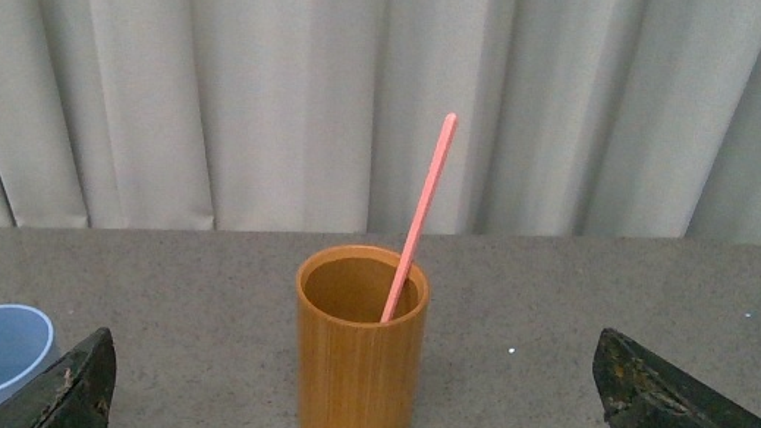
fingertip offset to the cup @ 358,362 (metres; use signs: + is right and up and forward): [0.029, -0.179, 0.178]
